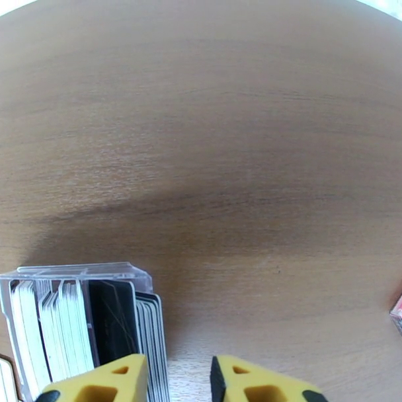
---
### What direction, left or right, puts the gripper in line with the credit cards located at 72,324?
Left.

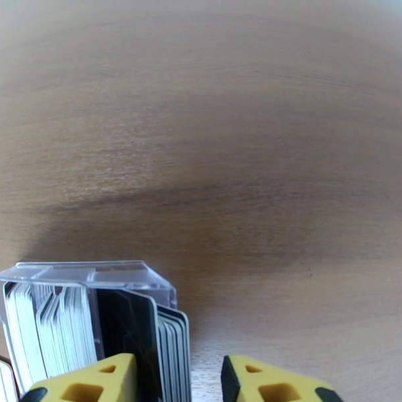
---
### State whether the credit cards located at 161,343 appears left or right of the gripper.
Left.

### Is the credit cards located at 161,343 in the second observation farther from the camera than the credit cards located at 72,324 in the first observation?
No.

